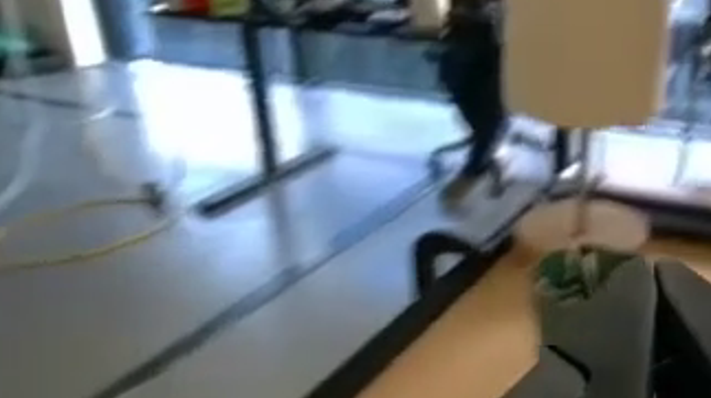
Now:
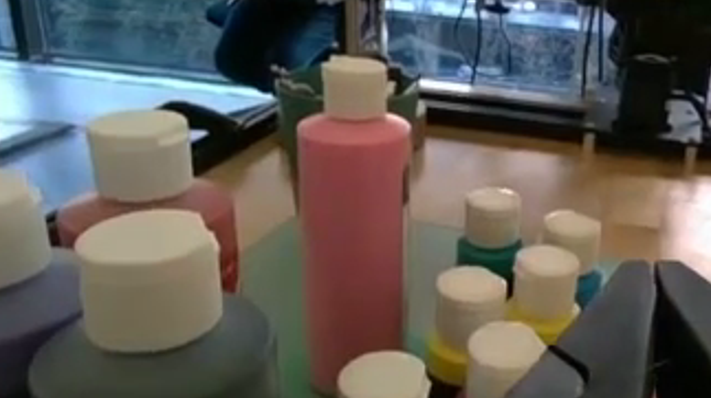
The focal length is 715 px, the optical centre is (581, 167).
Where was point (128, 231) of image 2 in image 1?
out of view
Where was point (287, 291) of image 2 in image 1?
out of view
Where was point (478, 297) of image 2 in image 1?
out of view
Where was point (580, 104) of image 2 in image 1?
out of view
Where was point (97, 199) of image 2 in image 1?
out of view
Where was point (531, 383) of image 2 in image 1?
on the gripper
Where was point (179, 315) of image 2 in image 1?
out of view
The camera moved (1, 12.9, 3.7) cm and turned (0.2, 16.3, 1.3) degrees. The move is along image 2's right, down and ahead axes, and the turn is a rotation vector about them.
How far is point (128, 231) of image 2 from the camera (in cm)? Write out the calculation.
Same point in image 1: out of view, so can't triangulate
Estimated depth ~ 15.5 cm
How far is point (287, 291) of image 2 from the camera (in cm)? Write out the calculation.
Same point in image 1: out of view, so can't triangulate
Estimated depth ~ 43.6 cm
